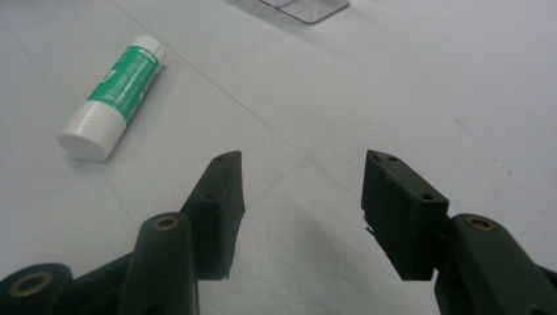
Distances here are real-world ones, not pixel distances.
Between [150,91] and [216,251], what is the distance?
16.7cm

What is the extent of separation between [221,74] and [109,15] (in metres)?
0.158

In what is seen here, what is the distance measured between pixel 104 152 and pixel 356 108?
153 mm

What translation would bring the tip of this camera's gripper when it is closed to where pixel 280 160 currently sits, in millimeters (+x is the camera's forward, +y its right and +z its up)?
(51, -7, 4)

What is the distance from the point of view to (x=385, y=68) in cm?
21.1

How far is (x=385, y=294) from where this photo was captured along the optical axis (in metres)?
0.121

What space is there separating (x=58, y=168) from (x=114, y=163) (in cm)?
3.3

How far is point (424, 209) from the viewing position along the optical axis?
0.070m

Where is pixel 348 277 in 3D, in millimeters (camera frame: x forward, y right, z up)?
(125, 31, -53)

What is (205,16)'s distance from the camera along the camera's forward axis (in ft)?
0.872

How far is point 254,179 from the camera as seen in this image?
0.514ft

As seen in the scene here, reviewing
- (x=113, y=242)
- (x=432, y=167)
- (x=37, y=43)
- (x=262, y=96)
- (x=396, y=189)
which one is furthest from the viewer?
(x=37, y=43)

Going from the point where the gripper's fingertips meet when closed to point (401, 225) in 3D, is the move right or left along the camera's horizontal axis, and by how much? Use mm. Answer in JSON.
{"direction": "right", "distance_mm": 25}

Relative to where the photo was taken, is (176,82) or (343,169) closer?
(343,169)

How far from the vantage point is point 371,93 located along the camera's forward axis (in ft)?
0.640

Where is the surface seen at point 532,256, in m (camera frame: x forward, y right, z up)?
(0.128, 0.115, -0.045)

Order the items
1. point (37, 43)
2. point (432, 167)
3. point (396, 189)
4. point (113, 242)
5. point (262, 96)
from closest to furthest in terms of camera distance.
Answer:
point (396, 189) → point (113, 242) → point (432, 167) → point (262, 96) → point (37, 43)

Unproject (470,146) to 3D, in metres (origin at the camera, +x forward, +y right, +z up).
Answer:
(0.166, 0.113, 0.006)

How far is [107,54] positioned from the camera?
0.234 meters

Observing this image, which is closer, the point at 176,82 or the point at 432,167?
the point at 432,167

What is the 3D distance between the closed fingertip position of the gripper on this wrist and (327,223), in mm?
42

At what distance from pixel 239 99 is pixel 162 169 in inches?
2.75

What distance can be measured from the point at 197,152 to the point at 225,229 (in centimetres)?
10.2

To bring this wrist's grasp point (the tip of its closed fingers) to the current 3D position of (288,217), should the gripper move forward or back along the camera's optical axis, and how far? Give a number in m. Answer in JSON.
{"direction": "forward", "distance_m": 0.030}

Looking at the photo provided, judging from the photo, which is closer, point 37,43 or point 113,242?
point 113,242

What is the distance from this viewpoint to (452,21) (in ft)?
0.809

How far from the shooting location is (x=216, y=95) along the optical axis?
19.9 centimetres
